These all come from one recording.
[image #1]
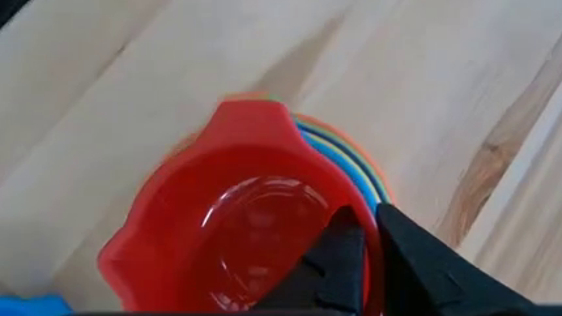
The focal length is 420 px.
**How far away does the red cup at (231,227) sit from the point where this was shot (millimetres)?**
123 mm

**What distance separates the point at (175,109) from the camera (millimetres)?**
200 mm

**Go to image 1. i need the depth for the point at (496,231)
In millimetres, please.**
181 mm

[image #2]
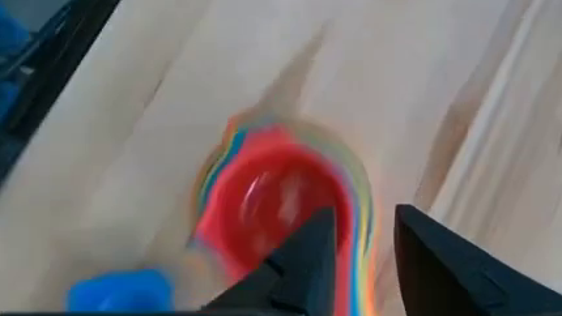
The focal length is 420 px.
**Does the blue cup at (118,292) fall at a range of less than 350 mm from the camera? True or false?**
True

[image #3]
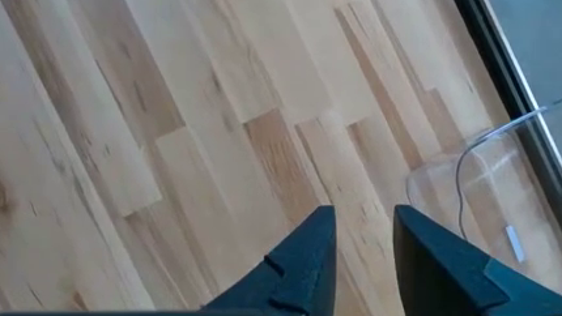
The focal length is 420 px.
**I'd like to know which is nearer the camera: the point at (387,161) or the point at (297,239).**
The point at (297,239)

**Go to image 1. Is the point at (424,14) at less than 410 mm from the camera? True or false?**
True

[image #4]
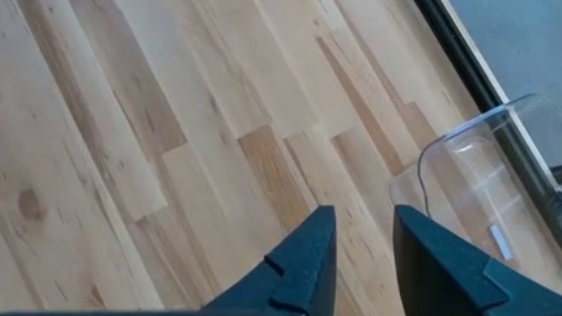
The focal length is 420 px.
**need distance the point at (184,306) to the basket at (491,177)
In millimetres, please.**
361 mm

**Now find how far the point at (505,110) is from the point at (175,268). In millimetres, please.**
402 mm

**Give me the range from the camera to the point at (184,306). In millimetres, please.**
420 mm

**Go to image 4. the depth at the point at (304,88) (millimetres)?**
475 mm

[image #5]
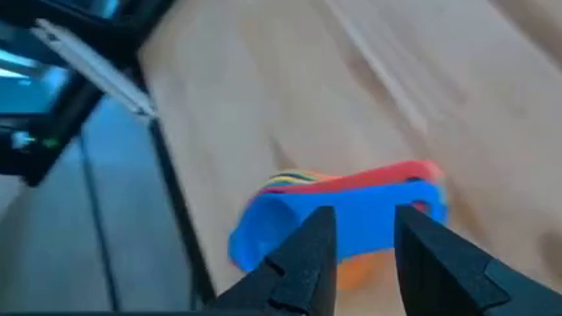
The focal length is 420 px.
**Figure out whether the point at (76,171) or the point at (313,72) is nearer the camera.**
The point at (313,72)

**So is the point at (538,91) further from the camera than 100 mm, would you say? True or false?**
True

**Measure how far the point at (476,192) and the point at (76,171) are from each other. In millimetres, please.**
2610 mm

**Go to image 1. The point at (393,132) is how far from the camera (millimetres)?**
192 mm

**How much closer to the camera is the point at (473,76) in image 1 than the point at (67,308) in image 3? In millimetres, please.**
165 mm

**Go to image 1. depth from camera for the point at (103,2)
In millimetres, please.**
212 mm

